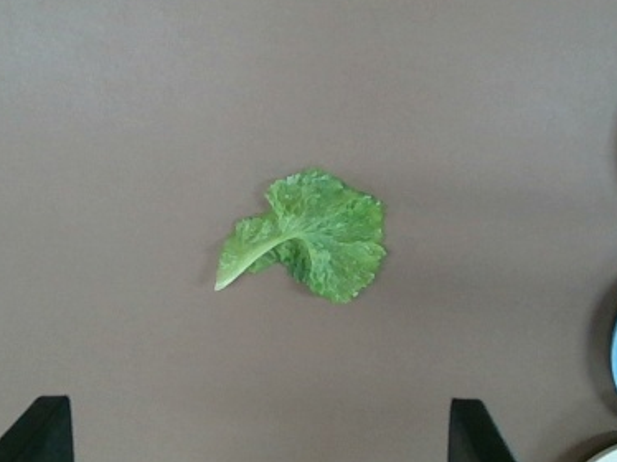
How far away from the fingertips is the lettuce @ (319,228)?

445 millimeters.

